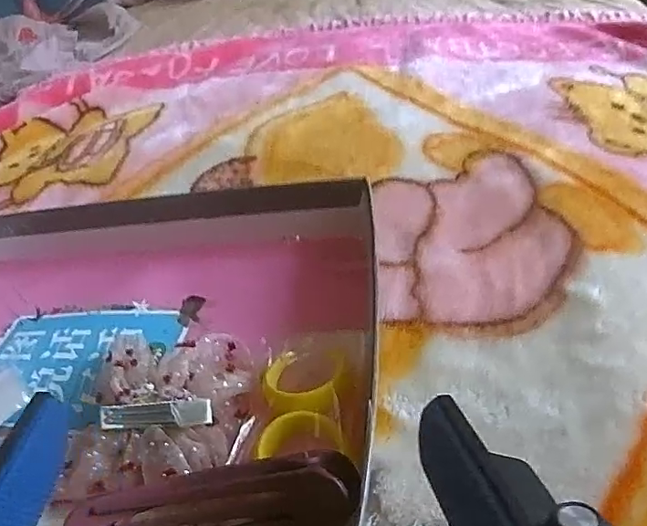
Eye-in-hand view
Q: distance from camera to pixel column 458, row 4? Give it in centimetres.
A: 76.8cm
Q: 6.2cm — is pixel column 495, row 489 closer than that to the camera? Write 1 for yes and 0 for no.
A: 0
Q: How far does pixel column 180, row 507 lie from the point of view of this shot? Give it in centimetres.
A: 18.6cm
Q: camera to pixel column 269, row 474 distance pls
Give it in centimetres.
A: 18.5cm
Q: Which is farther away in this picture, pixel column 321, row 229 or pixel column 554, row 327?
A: pixel column 321, row 229
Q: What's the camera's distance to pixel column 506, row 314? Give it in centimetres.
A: 27.1cm
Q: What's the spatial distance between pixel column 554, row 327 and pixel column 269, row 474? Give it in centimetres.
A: 15.6cm
